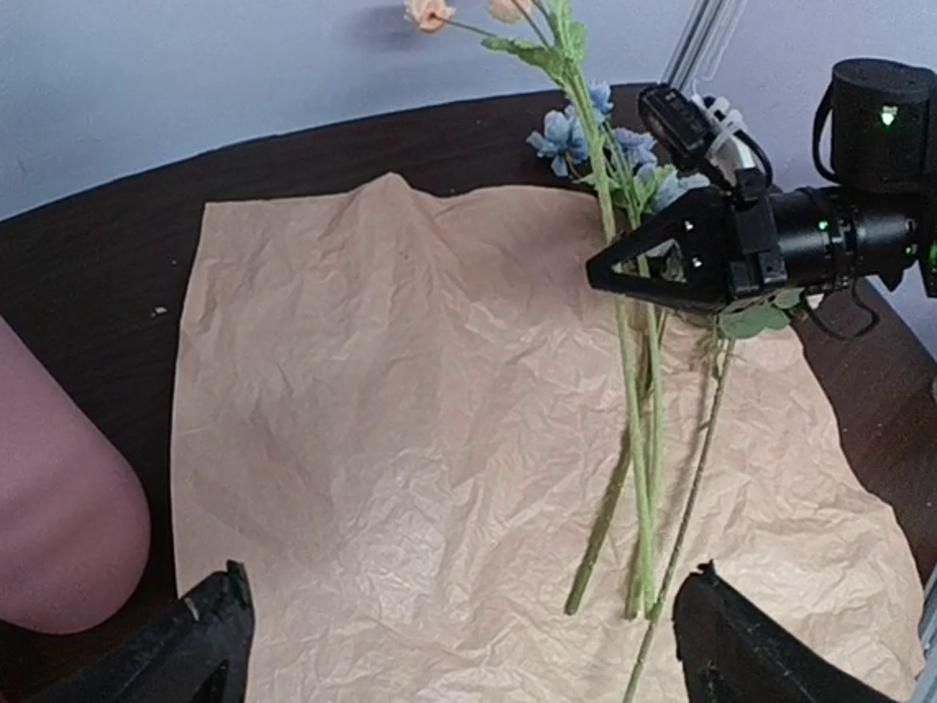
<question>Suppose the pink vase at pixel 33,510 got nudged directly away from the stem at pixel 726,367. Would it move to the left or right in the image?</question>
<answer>left</answer>
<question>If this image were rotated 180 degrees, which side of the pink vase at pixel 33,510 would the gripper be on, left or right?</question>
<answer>left</answer>
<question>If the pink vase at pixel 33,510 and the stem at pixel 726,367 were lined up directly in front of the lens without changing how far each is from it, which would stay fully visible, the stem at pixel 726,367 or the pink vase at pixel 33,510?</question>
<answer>the pink vase</answer>
